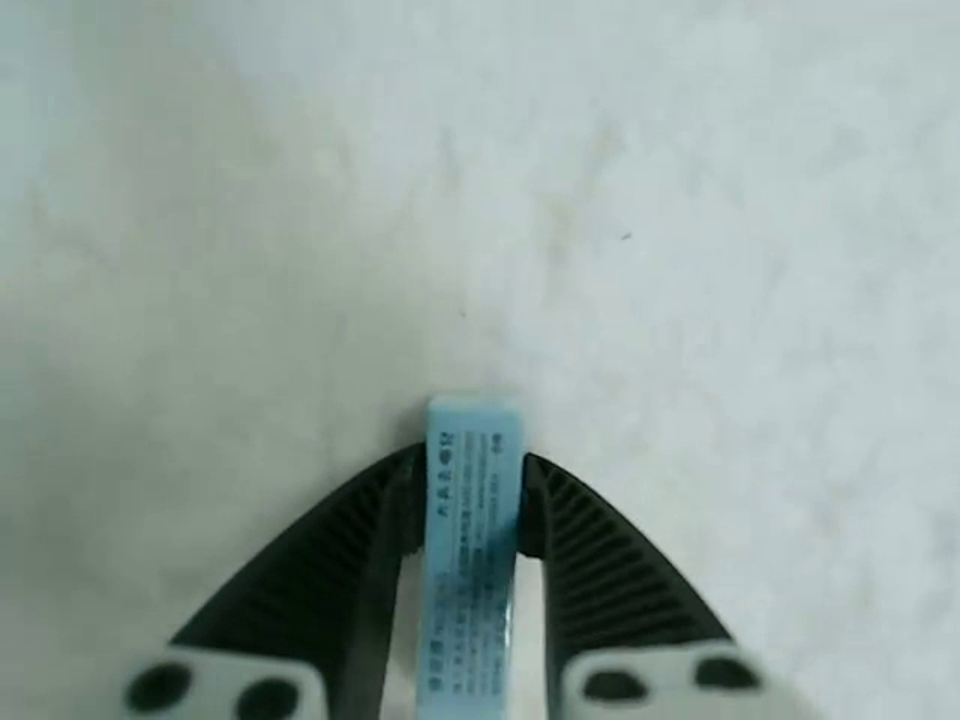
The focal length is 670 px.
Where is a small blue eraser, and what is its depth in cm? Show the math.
Pixel: (473, 557)
Endpoints: (425, 557), (515, 561)
Size in the image = √((515 - 425)² + (561 - 557)²) = 90 px
Real size ≈ 1.6 cm
Depth = focal length × real size / size in the image = 670 × 1.6 / 90 = 11.9 cm
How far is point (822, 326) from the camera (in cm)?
12.7
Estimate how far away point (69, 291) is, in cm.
13.0
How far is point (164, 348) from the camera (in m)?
0.131
